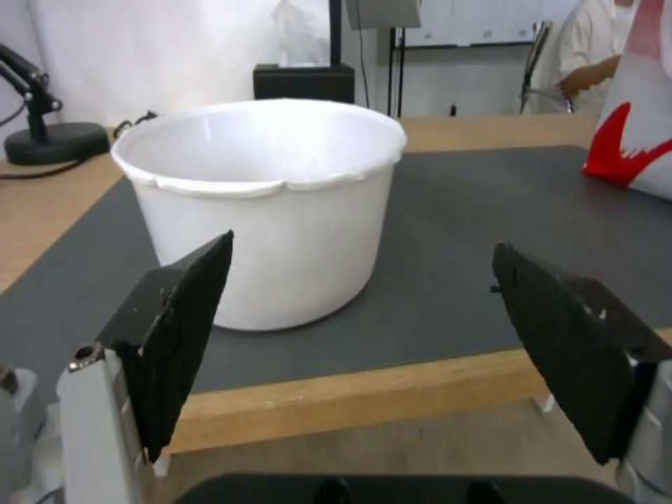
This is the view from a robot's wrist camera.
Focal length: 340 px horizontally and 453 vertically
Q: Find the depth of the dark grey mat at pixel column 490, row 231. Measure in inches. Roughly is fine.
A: Around 14 in.
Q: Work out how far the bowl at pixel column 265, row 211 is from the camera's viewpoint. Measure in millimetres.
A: I'd estimate 196 mm.
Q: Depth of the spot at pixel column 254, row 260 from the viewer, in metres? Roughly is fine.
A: Maybe 0.21 m.
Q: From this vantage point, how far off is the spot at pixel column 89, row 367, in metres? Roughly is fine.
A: About 0.07 m.
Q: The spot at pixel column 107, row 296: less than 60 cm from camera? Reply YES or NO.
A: YES
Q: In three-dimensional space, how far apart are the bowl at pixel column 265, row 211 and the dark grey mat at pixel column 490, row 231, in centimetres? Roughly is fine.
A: Roughly 27 cm.
